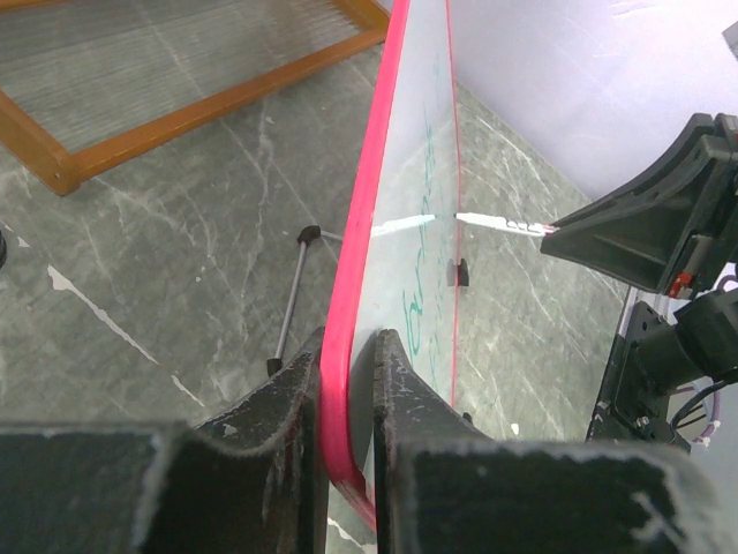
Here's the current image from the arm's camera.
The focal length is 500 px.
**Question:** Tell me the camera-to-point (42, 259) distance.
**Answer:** 332 mm

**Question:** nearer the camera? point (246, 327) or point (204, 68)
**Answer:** point (246, 327)

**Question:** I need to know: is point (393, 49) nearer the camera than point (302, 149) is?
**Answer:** yes

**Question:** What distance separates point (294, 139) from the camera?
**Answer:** 504 mm

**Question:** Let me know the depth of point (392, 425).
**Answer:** 77 mm

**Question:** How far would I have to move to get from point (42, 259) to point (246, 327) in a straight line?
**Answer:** 142 mm

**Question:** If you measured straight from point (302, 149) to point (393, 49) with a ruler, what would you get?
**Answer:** 340 mm

